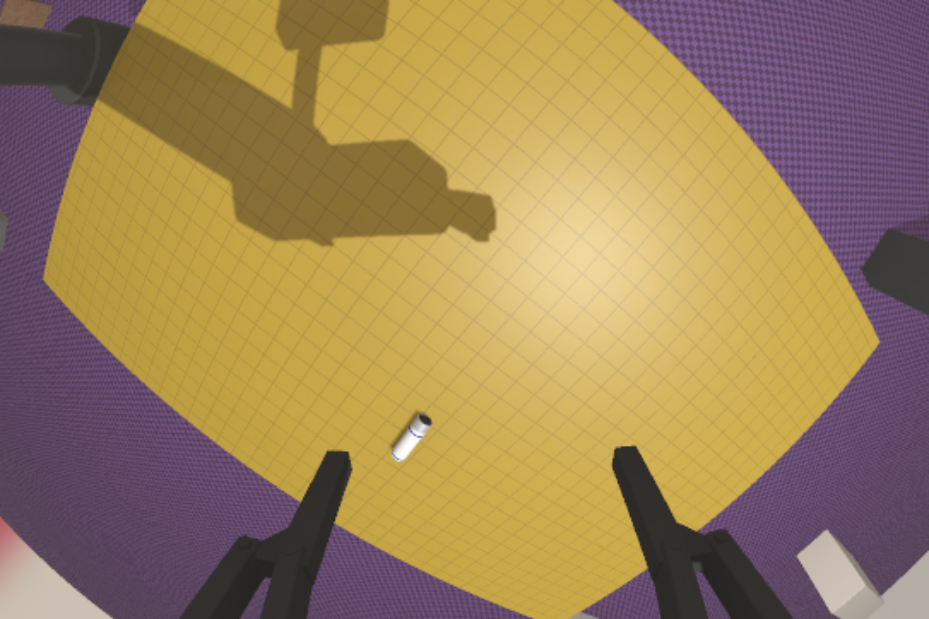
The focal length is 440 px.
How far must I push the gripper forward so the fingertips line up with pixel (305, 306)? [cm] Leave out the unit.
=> 20.2
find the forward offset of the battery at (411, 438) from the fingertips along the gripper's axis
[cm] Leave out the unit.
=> 18.3
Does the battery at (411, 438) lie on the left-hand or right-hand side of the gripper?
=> left
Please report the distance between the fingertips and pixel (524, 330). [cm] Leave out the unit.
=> 20.5
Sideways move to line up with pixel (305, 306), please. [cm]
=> left by 14.2
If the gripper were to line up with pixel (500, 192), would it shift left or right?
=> right
